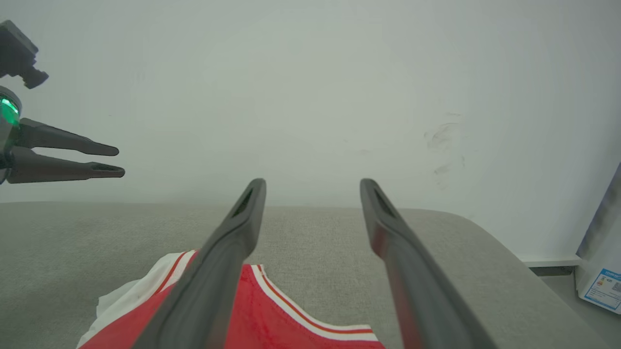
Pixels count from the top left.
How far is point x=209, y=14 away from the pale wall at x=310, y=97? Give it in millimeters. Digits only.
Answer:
281
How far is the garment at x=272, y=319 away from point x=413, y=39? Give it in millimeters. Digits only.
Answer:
584
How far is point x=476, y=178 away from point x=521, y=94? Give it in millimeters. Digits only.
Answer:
224
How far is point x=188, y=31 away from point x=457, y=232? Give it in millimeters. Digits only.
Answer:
681
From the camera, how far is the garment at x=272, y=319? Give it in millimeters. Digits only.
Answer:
229
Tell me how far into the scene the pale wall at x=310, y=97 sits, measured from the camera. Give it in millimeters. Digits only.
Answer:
557
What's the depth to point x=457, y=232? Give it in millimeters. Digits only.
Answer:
401
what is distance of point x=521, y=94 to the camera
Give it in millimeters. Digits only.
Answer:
543
